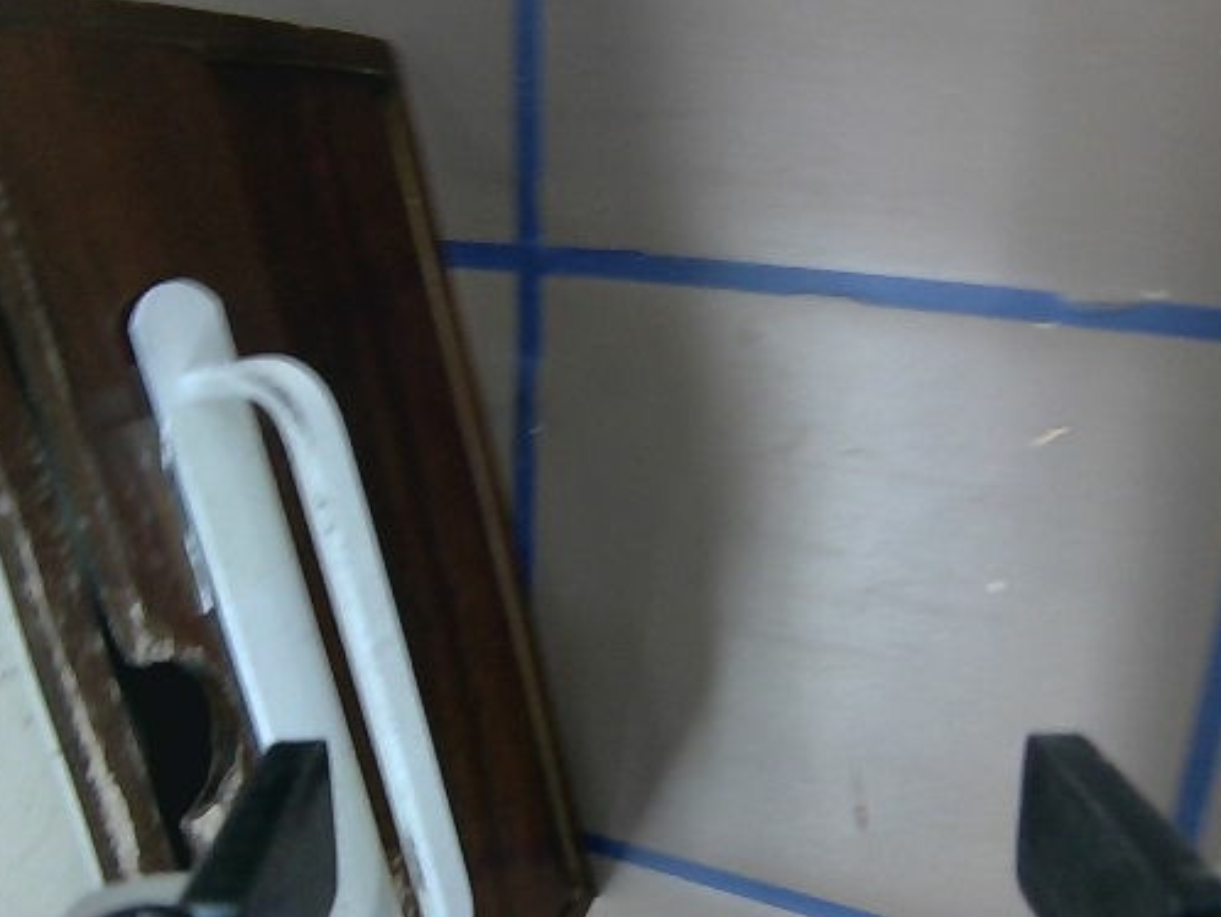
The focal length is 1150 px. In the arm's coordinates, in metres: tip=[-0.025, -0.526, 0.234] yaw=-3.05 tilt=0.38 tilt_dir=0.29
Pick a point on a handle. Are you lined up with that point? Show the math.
Handle: at (315, 636)
Spot straight below the gripper: (910, 409)
Gap right in the picture ≈ -0.128 m
Gap up in the picture ≈ -0.037 m
Picture right, in the arm's axes = (cos(yaw), sin(yaw)) = (cos(-3.05), sin(-3.05)) = (-0.996, -0.091)
Picture up, in the arm's axes = (-sin(yaw), cos(yaw)) = (0.091, -0.996)
Move = gap right × picture right + gap up × picture up = -0.128 × (-0.996, -0.091) + (-0.037) × (0.091, -0.996) = (0.124, 0.048) m
New position = tip + move = (-0.025, -0.526) + (0.124, 0.048) = (0.099, -0.478) m
Distance to move = √(0.124² + 0.048²) = 0.133 m
Lined up (within 0.02 m)? 0.133 ≥ 0.02, so no
